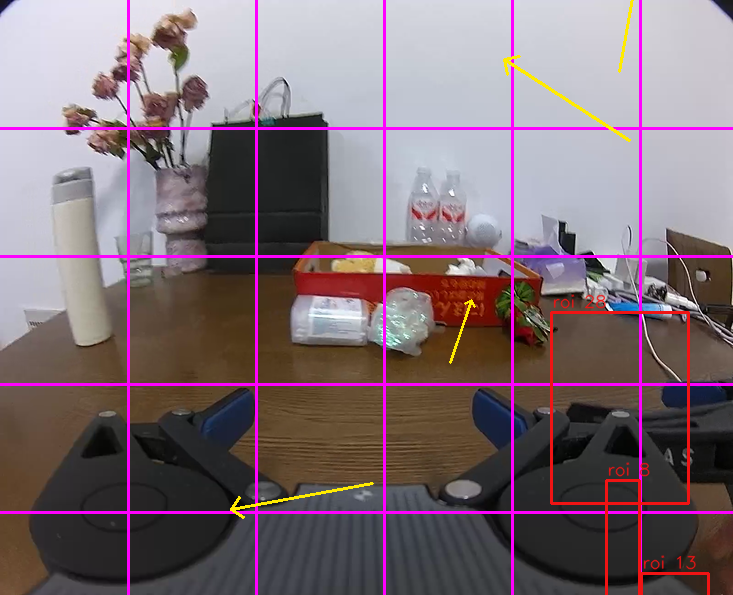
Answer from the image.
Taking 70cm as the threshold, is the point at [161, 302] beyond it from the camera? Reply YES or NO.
NO

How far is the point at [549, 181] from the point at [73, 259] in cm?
96.7cm

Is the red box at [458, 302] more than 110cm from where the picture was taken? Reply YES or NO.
NO

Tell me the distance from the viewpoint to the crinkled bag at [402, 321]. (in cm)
34.7cm

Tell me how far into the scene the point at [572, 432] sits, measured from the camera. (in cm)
8.2cm

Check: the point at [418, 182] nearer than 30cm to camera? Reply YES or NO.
NO

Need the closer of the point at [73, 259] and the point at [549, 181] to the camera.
the point at [73, 259]

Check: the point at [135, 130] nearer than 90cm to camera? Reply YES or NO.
YES

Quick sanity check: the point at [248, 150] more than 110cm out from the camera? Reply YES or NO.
NO

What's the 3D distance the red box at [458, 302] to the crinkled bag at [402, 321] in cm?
11.8cm

